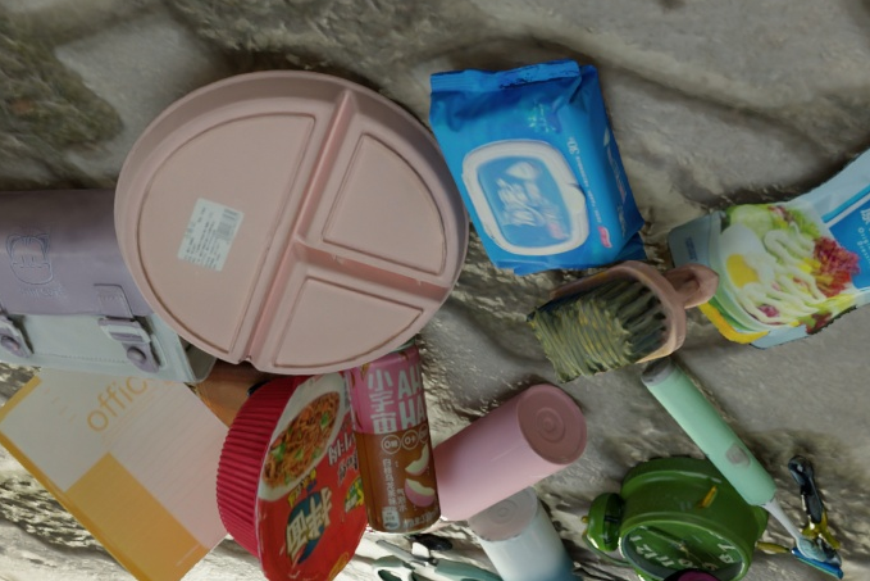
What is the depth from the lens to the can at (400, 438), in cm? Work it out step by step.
Edge pixels: (382, 357), (405, 534)
Physical span across the view ≈ 13.5 cm
Apparent span = √((405 − 382)² + (534 − 357)²) = 178 px
Focal length ≈ 1180 px
Depth = focal length × physical span / apparent span = 1180 × 13.5 / 178 = 89.5 cm
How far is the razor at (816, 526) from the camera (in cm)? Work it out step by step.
Edge pixels: (803, 457), (818, 569)
Physical span across the view ≈ 8.6 cm
Apparent span = √((818 − 803)² + (569 − 457)²) = 113 px
Depth = focal length × physical span / apparent span = 1180 × 8.6 / 113 = 89.8 cm
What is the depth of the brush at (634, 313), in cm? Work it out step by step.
Edge pixels: (542, 348), (718, 278)
Physical span across the view ≈ 11.5 cm
Apparent span = √((718 − 542)² + (348 − 278)²) = 189 px
Depth = focal length × physical span / apparent span = 1180 × 11.5 / 189 = 71.8 cm
